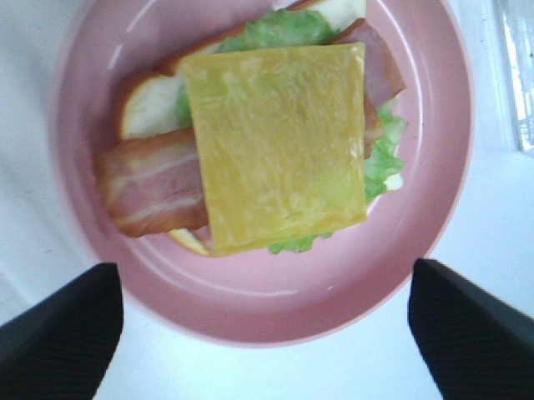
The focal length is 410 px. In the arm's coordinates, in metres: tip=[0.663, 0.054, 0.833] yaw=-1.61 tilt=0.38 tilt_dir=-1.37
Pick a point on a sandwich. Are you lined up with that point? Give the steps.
Sandwich: pixel (259, 137)
Where the gripper would land: (213, 221)
Offset right in the image ≈ 0.019 m
Offset up in the image ≈ 0.035 m
Image right, in the arm's axes = (cos(yaw), sin(yaw)) = (cos(-1.61), sin(-1.61)) = (-0.039, -0.999)
Image up, in the arm's axes = (-sin(yaw), cos(yaw)) = (0.999, -0.039)
Move = offset right * image right + offset up * image up = 0.019 * (-0.039, -0.999) + 0.035 * (0.999, -0.039) = (0.034, -0.020) m
Target = tip + move = (0.663, 0.054) + (0.034, -0.020) = (0.697, 0.034) m
Distance to move = sqrt(0.034^2 + (-0.020)^2) = 0.039 m
Lined up (within 0.02 m)? 0.039 >= 0.02, so no
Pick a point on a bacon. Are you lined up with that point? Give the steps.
Bacon: pixel (148, 179)
Where the gripper would land: (213, 221)
Offset right in the image ≈ -0.024 m
Offset up in the image ≈ 0.016 m
Image right, in the arm's axes = (cos(yaw), sin(yaw)) = (cos(-1.61), sin(-1.61)) = (-0.039, -0.999)
Image up, in the arm's axes = (-sin(yaw), cos(yaw)) = (0.999, -0.039)
Move = offset right * image right + offset up * image up = -0.024 * (-0.039, -0.999) + 0.016 * (0.999, -0.039) = (0.017, 0.023) m
Target = tip + move = (0.663, 0.054) + (0.017, 0.023) = (0.680, 0.077) m
Distance to move = sqrt(0.017^2 + 0.023^2) = 0.029 m
Lined up (within 0.02 m)? 0.029 >= 0.02, so no
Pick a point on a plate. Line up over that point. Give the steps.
Plate: pixel (259, 297)
Where the gripper would land: (213, 221)
Offset right in the image ≈ 0.033 m
Offset up in the image ≈ -0.061 m
Image right, in the arm's axes = (cos(yaw), sin(yaw)) = (cos(-1.61), sin(-1.61)) = (-0.039, -0.999)
Image up, in the arm's axes = (-sin(yaw), cos(yaw)) = (0.999, -0.039)
Move = offset right * image right + offset up * image up = 0.033 * (-0.039, -0.999) + (-0.061) * (0.999, -0.039) = (-0.062, -0.031) m
Target = tip + move = (0.663, 0.054) + (-0.062, -0.031) = (0.601, 0.023) m
Distance to move = sqrt((-0.062)^2 + (-0.031)^2) = 0.069 m
Already lined up (within 0.02 m)? 0.069 >= 0.02, so no
